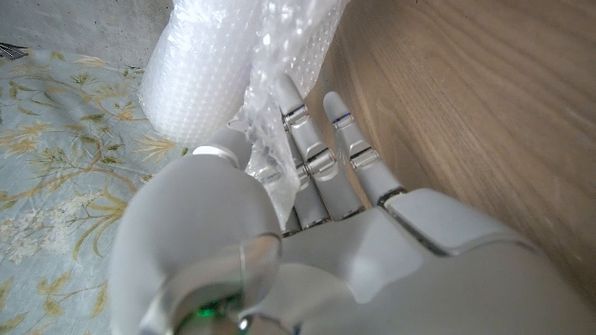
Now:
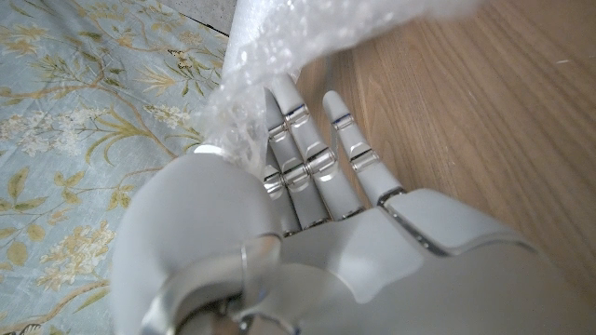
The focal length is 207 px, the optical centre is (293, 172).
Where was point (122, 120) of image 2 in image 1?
[116, 200]
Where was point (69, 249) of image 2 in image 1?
out of view
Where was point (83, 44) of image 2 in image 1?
[83, 128]
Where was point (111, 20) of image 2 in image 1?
[113, 98]
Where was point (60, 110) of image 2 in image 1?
[53, 203]
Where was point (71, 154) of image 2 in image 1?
[58, 253]
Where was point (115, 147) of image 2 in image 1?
[105, 234]
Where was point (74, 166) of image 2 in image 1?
[60, 266]
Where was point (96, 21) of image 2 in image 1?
[99, 103]
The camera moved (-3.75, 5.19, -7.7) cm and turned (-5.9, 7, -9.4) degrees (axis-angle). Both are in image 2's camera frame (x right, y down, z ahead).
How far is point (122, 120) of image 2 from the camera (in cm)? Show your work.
Match in image 1: (116, 200)
Lens distortion: small
Corrected for the turn = (116, 200) rotated by (5.9, -7, 9.4) degrees = (66, 146)
Parallax in x = 66 − 122 = -56 px
Pixels from centre = 66 − 293 = -227 px
Depth = (focal length × move right − pixels from centre × move ahead) / parallax = (207 × (-3.75) − (-227) × (-7.7)) / (-56) = (-776.25 − 1747.9) / (-56) = -2524.15 / (-56) = 45.1 cm
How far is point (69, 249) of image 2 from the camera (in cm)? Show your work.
Match in image 1: out of view, so can't triangulate
Depth by eye ≈ 31.7 cm
